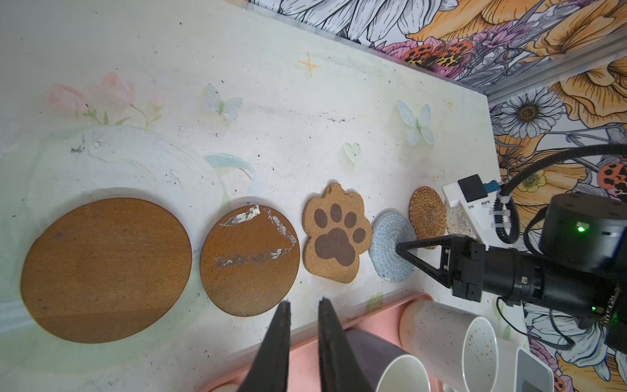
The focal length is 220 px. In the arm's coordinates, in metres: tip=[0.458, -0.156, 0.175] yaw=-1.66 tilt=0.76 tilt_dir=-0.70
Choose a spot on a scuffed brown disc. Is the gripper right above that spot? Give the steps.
Scuffed brown disc: pixel (249, 261)
Spot straight below the gripper: (235, 260)
Error right in the picture ≈ 0.015 m
Error up in the picture ≈ -0.002 m
Picture right, in the arm's axes = (cos(yaw), sin(yaw)) = (cos(-1.66), sin(-1.66)) = (-0.089, -0.996)
Picture up, in the arm's axes = (-sin(yaw), cos(yaw)) = (0.996, -0.089)
Move = error right × picture right + error up × picture up = 0.015 × (-0.089, -0.996) + (-0.002) × (0.996, -0.089) = (-0.003, -0.015) m
Goal = tip + move = (0.458, -0.156) + (-0.003, -0.015) = (0.455, -0.171) m
Distance to move = √((-0.003)² + (-0.015)²) = 0.015 m
Lined up (within 0.02 m)? 0.015 < 0.02, so yes
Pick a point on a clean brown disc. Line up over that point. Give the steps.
Clean brown disc: pixel (104, 268)
Spot straight below the gripper: (235, 260)
Error right in the picture ≈ -0.106 m
Error up in the picture ≈ 0.003 m
Picture right, in the arm's axes = (cos(yaw), sin(yaw)) = (cos(-1.66), sin(-1.66)) = (-0.089, -0.996)
Picture up, in the arm's axes = (-sin(yaw), cos(yaw)) = (0.996, -0.089)
Move = error right × picture right + error up × picture up = -0.106 × (-0.089, -0.996) + 0.003 × (0.996, -0.089) = (0.012, 0.105) m
Goal = tip + move = (0.458, -0.156) + (0.012, 0.105) = (0.470, -0.051) m
Distance to move = √(0.012² + 0.105²) = 0.106 m
Lined up already (within 0.02 m)? 0.106 ≥ 0.02, so no
